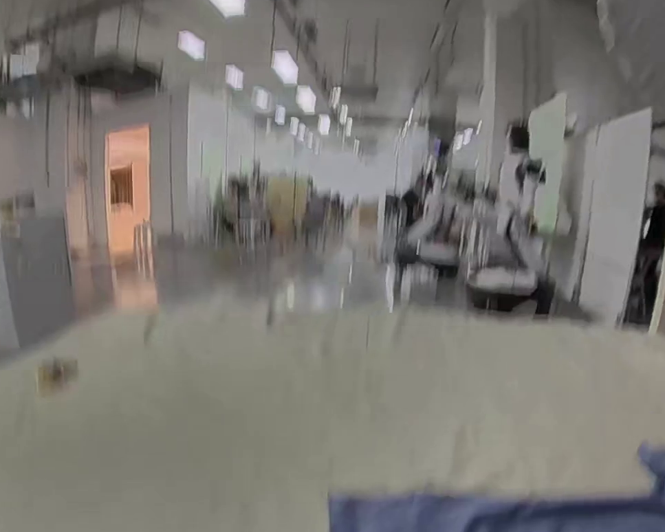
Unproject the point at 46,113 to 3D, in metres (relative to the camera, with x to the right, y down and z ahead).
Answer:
(-5.630, -3.490, 6.380)

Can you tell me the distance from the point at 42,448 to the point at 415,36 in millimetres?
8919

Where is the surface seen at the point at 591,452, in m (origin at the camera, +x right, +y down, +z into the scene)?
(0.401, 0.261, 0.465)

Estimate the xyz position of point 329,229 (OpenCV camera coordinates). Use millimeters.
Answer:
(-52, -690, 7467)

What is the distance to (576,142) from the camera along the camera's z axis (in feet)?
11.955

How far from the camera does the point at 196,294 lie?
12.072 feet

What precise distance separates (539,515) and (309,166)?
7.723 metres

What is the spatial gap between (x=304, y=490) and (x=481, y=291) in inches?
111.94

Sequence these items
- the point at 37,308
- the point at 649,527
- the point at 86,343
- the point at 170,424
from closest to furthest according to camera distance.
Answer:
the point at 649,527
the point at 170,424
the point at 86,343
the point at 37,308

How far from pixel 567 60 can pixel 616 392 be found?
7109 mm

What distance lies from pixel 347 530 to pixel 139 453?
1.020 feet

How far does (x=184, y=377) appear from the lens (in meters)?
0.693

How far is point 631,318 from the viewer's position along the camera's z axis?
2479 millimetres

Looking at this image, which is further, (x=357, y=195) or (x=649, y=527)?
(x=357, y=195)

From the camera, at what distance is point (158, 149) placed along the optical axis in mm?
7079

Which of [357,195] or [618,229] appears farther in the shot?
[357,195]

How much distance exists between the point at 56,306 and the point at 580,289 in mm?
4402

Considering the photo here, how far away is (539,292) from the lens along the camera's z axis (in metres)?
2.828

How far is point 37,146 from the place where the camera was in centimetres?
631.4

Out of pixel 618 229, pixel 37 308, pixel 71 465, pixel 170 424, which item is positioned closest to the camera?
pixel 71 465

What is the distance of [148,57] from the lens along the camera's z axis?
7.067 m

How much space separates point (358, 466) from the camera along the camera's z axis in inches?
17.51

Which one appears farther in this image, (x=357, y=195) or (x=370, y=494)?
(x=357, y=195)
